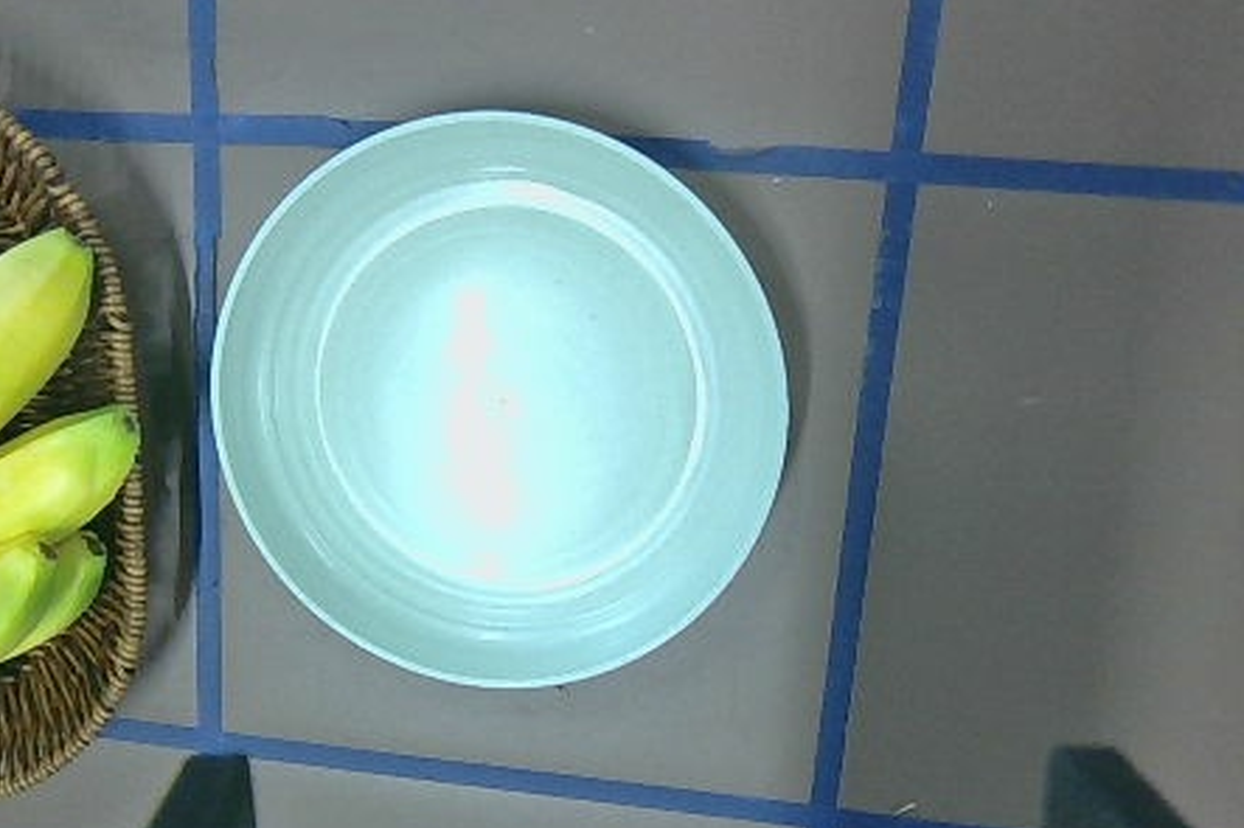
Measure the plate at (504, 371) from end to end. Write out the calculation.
Actual size: about 19.5 cm
Edge pixels: (292, 192), (705, 605)
Size in the image = sqrt((705 - 292)^2 + (605 - 192)^2) = 584 px
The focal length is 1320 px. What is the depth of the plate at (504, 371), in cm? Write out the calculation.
Depth = focal length * actual size / size in the image = 1320 * 19.5 / 584 = 44.1 cm
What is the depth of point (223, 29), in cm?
44.6
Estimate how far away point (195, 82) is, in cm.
45.2
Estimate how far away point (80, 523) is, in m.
0.44
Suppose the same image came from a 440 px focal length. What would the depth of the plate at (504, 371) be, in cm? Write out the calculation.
Depth = focal length * actual size / size in the image = 440 * 19.5 / 584 = 14.7 cm
